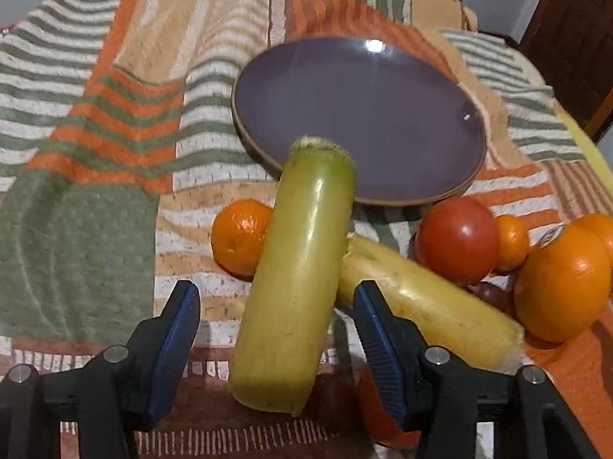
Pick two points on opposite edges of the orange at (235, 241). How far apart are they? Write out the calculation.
Physical size ≈ 3.6 cm
Endpoints: (228, 271), (247, 199)
Apparent size = √((247 - 228)² + (271 - 199)²) = 74 px
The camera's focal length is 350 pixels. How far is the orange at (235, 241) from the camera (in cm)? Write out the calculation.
Distance = focal length · physical size / apparent size = 350 · 3.6 / 74 = 17.0 cm
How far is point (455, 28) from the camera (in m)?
0.46
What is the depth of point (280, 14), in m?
0.34
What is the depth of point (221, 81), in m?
0.24
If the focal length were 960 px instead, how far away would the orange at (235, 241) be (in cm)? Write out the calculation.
Distance = focal length · physical size / apparent size = 960 · 3.6 / 74 = 46.7 cm
